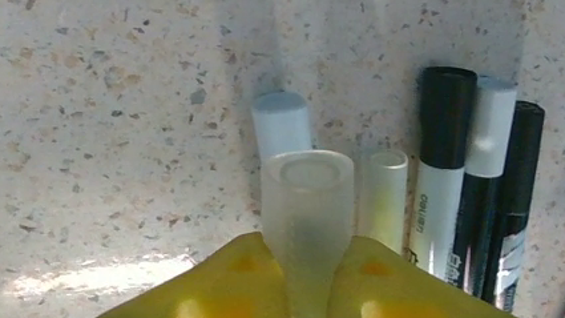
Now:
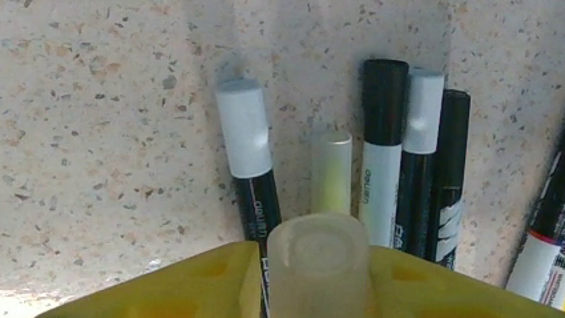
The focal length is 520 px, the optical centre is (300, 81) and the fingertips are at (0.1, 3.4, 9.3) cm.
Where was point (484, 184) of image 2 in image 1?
[549, 204]
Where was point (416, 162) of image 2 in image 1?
[480, 186]
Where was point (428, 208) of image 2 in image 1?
[490, 236]
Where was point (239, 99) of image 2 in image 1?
[278, 118]
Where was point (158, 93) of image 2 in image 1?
[185, 109]
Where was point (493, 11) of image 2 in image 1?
out of view
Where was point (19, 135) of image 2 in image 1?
[23, 158]
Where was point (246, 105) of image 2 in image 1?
[286, 124]
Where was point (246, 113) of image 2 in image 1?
[286, 133]
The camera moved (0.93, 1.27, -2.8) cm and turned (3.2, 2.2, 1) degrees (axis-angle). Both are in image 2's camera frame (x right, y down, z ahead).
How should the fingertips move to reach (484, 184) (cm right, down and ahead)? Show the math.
Same point in image 1: (549, 204)
Lens distortion: small
Without the rotation = (549, 204) rotated by (-3.2, -2.2, -1) degrees = (531, 228)
Disparity in x = 531 - 484 = 47 px
Pixels from centre = 531 - 300 = 231 px
Depth = (focal length * move right - pixels from centre * move ahead) / disparity = (520 * 0.93 - 231 * (-2.8)) / 47 = (483.6 - (-646.8)) / 47 = 1130.4 / 47 = 24.1 cm
Right of the camera = (x - centre x) * depth / focal length = (484 - 300) * 24.1 / 520 = 8.5 cm
Down from the camera = (y - centre y) * depth / focal length = (184 - 81) * 24.1 / 520 = 4.8 cm
From the fingertips = (right, down, depth) - fingertips = (8.5, 4.8, 24.1) - (0.1, 3.4, 9.3) = (8.4, 1.4, 14.8) cm
If I closed now, would that point be between the fingertips? no
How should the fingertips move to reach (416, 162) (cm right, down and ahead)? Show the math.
Same point in image 1: (480, 186)
Lens distortion: small
Without the rotation = (480, 186) rotated by (-3.2, -2.2, -1) degrees = (462, 212)
Disparity in y = 212 - 162 = 50 px
Pixels from centre = 212 - 81 = 131 px
Depth = (focal length * move down - pixels from centre * move ahead) / disparity = (520 * 1.27 - 131 * (-2.8)) / 50 = (660.4 - (-366.8)) / 50 = 1027.2 / 50 = 20.5 cm
Right of the camera = (x - centre x) * depth / focal length = (416 - 300) * 20.5 / 520 = 4.6 cm
Down from the camera = (y - centre y) * depth / focal length = (162 - 81) * 20.5 / 520 = 3.2 cm
From the fingertips = (right, down, depth) - fingertips = (4.6, 3.2, 20.5) - (0.1, 3.4, 9.3) = (4.5, -0.2, 11.2) cm
If I closed now, would that point be between the fingertips? no
